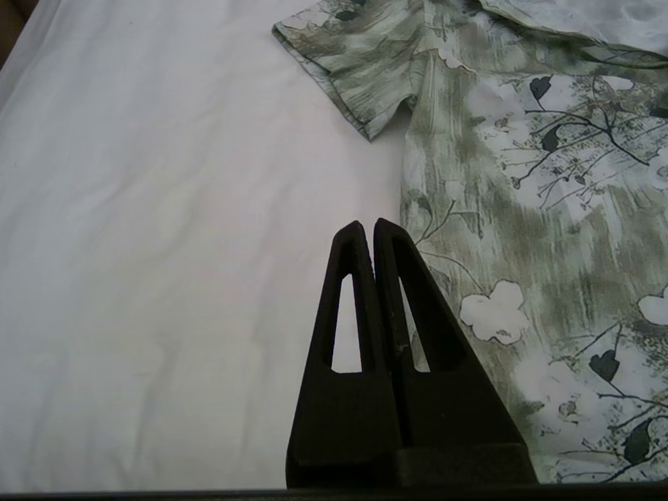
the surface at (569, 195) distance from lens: 33 centimetres.
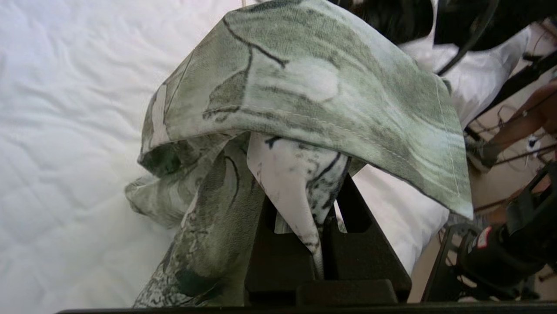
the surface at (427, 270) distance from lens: 52 centimetres.
